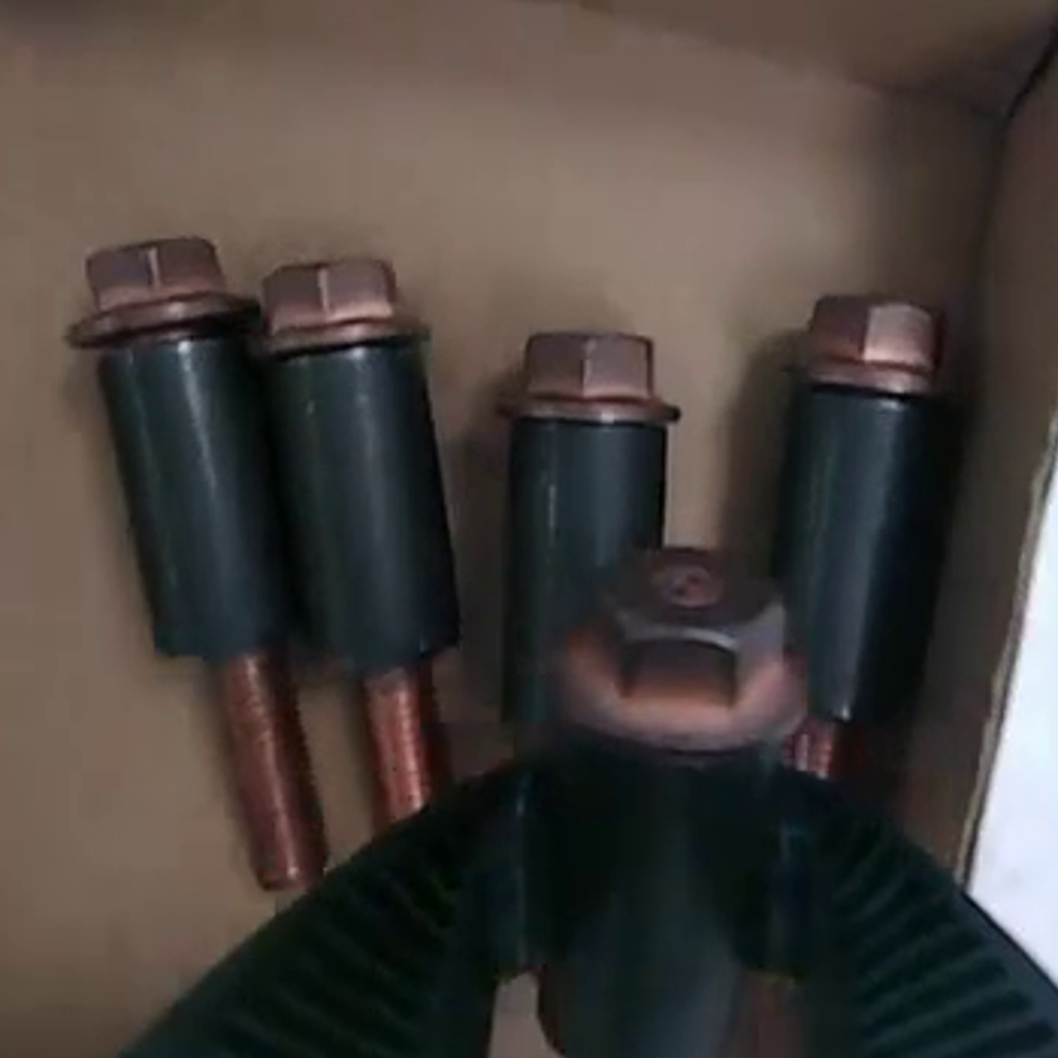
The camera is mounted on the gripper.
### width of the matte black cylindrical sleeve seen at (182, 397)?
It measures about 1.6 cm.

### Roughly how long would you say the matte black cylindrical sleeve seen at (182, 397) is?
Roughly 3.5 cm at its longest.

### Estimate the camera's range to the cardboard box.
About 16.2 cm.

